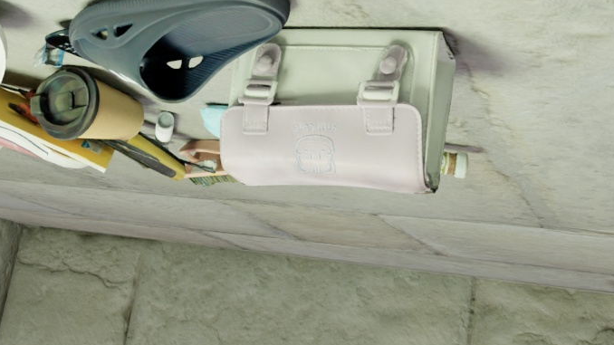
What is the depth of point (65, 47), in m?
0.893
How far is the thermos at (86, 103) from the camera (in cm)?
107.0
